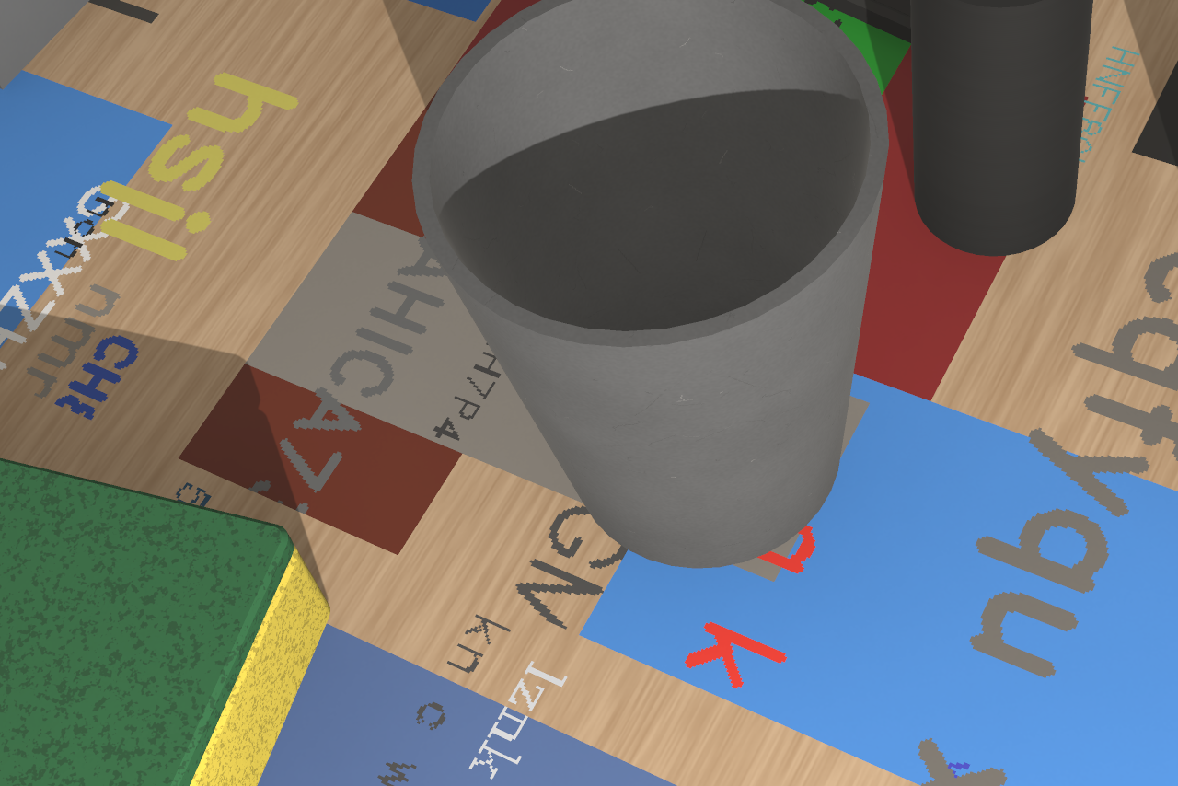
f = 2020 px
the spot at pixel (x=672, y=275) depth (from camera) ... 415 mm
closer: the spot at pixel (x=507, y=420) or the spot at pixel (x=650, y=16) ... the spot at pixel (x=650, y=16)
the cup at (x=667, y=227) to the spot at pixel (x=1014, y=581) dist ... 98 mm
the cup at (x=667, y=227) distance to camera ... 404 mm
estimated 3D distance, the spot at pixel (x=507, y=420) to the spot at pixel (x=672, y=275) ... 49 mm
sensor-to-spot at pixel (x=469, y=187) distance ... 360 mm
